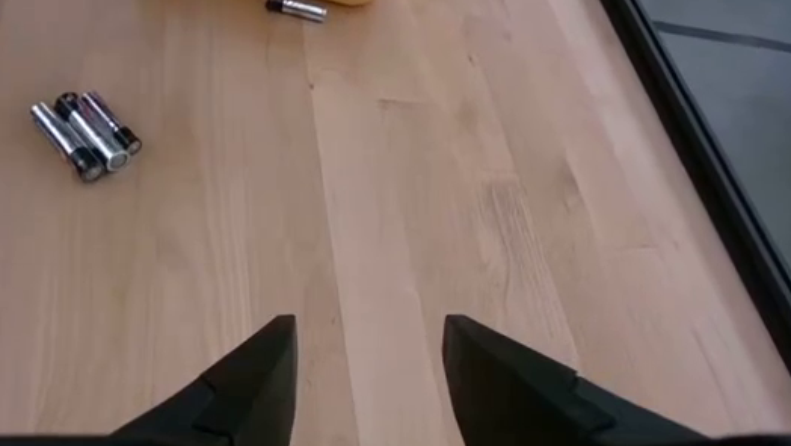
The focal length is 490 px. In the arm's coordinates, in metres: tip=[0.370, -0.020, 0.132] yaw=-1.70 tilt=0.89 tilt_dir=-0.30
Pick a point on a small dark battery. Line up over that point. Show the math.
Small dark battery: pixel (77, 153)
Where the gripper would land: (287, 431)
Offset right in the image: about -0.117 m
Offset up in the image: about 0.128 m
Image right, in the arm's axes = (cos(yaw), sin(yaw)) = (cos(-1.70), sin(-1.70)) = (-0.129, -0.992)
Image up, in the arm's axes = (-sin(yaw), cos(yaw)) = (0.992, -0.129)
Move = offset right * image right + offset up * image up = -0.117 * (-0.129, -0.992) + 0.128 * (0.992, -0.129) = (0.142, 0.100) m
Goal = tip + move = (0.370, -0.020) + (0.142, 0.100) = (0.512, 0.080) m
Distance to move = sqrt(0.142^2 + 0.100^2) = 0.174 m
Lined up to begin with (within 0.02 m)? 0.174 >= 0.02, so no
